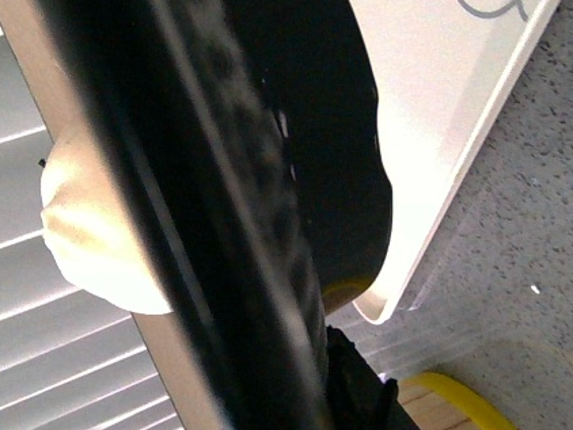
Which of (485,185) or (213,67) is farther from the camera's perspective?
(485,185)

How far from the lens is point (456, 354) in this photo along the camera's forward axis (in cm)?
33.1

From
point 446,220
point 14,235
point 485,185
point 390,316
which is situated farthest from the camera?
point 14,235

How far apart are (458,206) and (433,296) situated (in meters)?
0.078

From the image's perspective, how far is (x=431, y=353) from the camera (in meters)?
0.363

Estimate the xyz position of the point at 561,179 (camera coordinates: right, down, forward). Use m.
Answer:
(0.101, -0.013, 0.207)

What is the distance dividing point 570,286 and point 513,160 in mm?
55

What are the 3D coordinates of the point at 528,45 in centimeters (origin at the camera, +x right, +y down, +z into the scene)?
(8.3, -5.8, 19.1)

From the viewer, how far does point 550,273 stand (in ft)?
0.753

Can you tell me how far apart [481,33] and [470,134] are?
0.139ft

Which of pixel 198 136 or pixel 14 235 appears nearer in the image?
pixel 198 136

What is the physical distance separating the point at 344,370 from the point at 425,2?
0.668ft

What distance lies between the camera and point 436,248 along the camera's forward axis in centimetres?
31.2

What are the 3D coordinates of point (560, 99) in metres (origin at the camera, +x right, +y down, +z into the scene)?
(0.095, -0.040, 0.196)

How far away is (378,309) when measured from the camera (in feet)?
1.291

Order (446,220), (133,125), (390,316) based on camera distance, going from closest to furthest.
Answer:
(133,125) < (446,220) < (390,316)

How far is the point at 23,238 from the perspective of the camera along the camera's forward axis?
0.621 metres

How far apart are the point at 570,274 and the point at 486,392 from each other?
0.391ft

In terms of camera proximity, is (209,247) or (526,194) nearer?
(209,247)

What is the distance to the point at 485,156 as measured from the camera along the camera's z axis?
244 mm

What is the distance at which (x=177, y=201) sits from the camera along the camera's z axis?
0.050 meters

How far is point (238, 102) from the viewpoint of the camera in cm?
6.1

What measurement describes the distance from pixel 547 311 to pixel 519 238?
0.110ft
